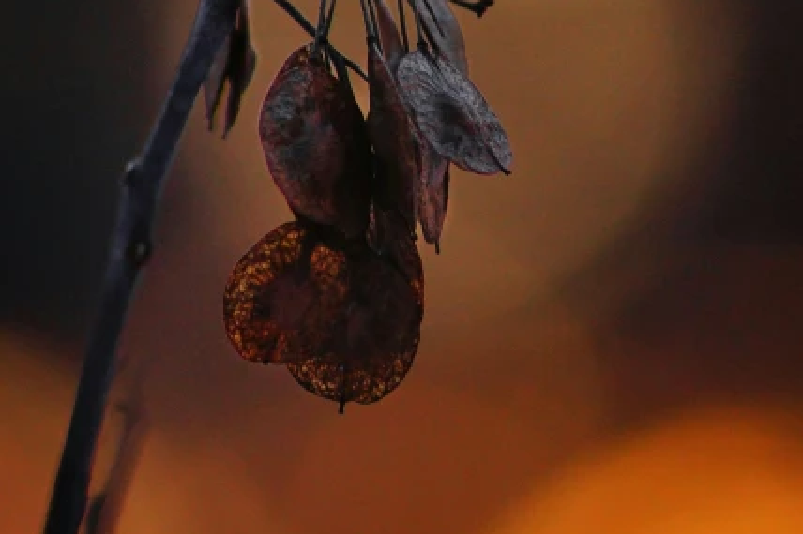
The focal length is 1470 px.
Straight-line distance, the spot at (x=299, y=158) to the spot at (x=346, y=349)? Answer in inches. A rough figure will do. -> 1 inch.
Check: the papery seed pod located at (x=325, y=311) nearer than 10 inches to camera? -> Yes.
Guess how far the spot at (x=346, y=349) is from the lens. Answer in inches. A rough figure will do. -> 7 inches.
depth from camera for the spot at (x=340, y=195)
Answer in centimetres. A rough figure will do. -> 16 centimetres.
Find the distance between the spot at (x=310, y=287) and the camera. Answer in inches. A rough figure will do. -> 7 inches.
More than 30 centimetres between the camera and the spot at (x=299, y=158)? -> No.
